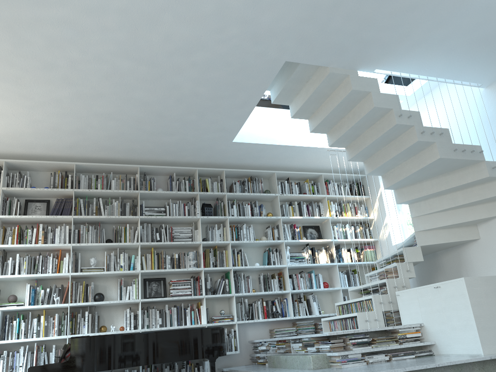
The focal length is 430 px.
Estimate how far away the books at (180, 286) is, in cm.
588.1
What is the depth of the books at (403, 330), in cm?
440.8
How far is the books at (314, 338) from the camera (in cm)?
448.0
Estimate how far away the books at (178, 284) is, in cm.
589.1
